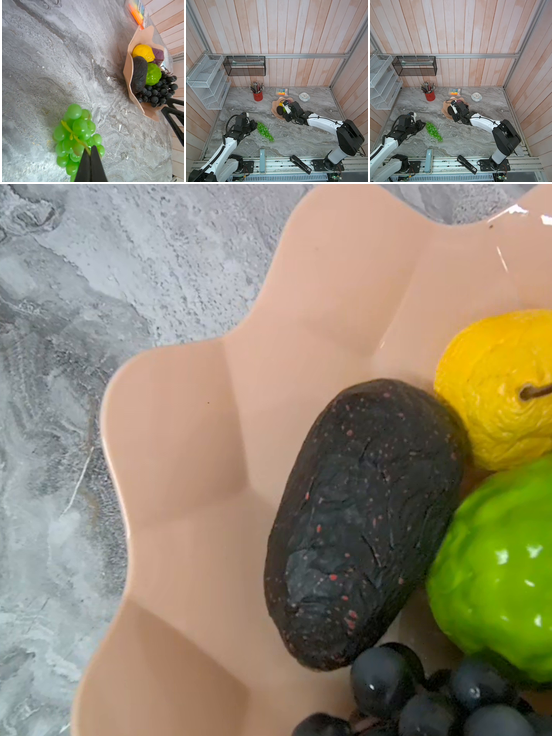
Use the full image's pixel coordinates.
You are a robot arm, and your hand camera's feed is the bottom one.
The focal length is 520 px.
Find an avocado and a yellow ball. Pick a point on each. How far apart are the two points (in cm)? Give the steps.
Avocado: at (363, 524), depth ≈ 15.0 cm
Yellow ball: at (511, 388), depth ≈ 15.7 cm
Difference across the image ≈ 6.0 cm
Depth difference = 15.7 − 15.0 = 0.7 cm
Straight-line distance = √(difference across the image² + depth difference²) = √(6.0² + 0.7²) = 6.0 cm
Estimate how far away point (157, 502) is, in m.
0.168
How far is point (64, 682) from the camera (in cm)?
20.2
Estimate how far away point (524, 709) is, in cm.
14.3
